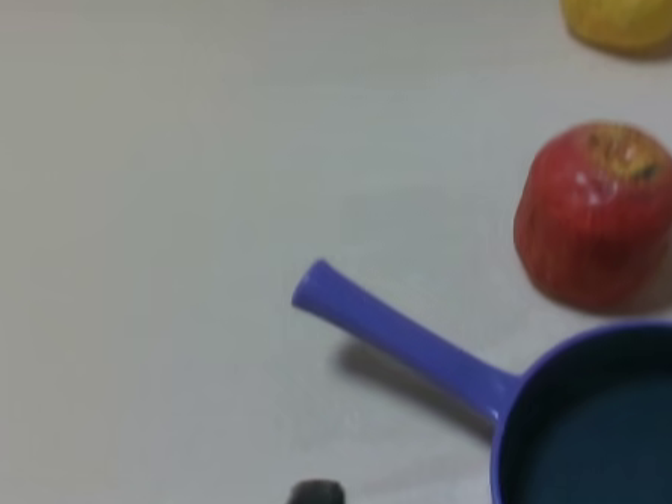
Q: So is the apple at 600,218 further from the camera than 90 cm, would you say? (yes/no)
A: no
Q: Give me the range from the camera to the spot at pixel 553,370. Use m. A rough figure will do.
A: 0.37 m
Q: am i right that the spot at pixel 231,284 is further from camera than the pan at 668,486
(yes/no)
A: yes
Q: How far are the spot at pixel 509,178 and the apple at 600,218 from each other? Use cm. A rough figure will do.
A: 10 cm
